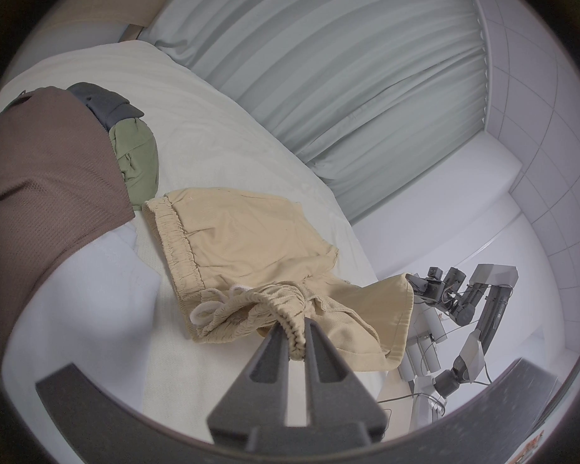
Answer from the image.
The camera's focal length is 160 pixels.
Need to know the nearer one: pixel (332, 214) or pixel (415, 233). Pixel (332, 214).
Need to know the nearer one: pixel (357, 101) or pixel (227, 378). Pixel (227, 378).
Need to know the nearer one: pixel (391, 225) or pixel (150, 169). Pixel (150, 169).
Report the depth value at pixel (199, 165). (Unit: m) Around 0.280 meters.
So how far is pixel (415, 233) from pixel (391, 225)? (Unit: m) Around 0.335 meters.
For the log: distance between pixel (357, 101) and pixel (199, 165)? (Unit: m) Around 1.318 meters.
